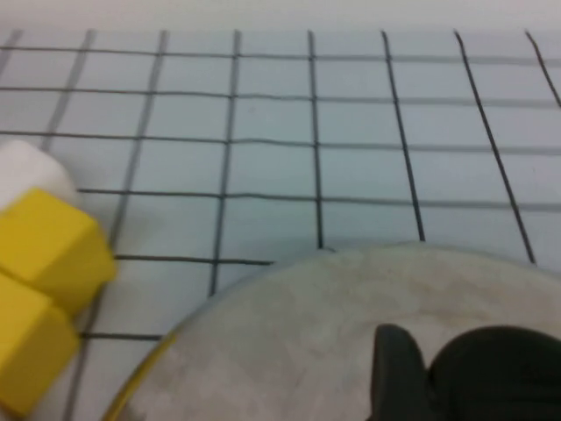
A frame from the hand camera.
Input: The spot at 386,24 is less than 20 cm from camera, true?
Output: no
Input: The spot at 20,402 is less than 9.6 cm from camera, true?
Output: no
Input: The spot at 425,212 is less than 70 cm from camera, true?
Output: yes
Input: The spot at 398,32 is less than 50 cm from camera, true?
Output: yes
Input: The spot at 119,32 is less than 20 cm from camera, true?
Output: no
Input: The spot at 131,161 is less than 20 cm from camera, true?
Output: no
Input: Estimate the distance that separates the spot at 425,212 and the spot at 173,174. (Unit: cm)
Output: approximately 13.0 cm
